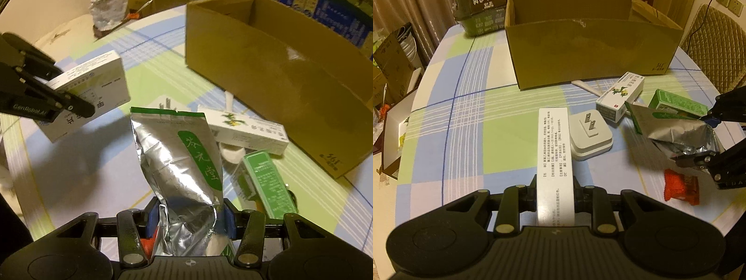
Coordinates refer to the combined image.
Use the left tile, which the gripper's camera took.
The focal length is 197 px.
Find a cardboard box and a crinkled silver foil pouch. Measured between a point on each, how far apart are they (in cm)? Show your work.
Cardboard box: at (283, 78), depth ≈ 21.8 cm
Crinkled silver foil pouch: at (180, 162), depth ≈ 12.4 cm
Offset in the image plane ≈ 16.1 cm
Depth offset = 21.8 - 12.4 = 9.4 cm
Distance = √(offset in the image plane² + depth offset²) = √(16.1² + 9.4²) = 18.6 cm
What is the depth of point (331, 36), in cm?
25.8
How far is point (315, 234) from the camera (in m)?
0.06
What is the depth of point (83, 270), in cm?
4.6
